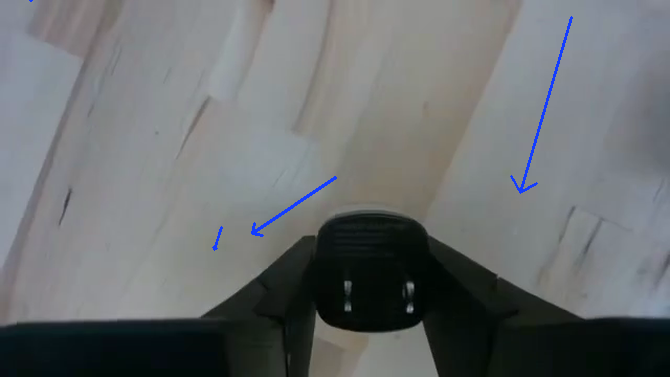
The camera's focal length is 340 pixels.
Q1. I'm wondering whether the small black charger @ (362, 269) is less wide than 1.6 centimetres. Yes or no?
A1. no

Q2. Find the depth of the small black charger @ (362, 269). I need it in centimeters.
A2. Somewhere near 8.3 centimetres.

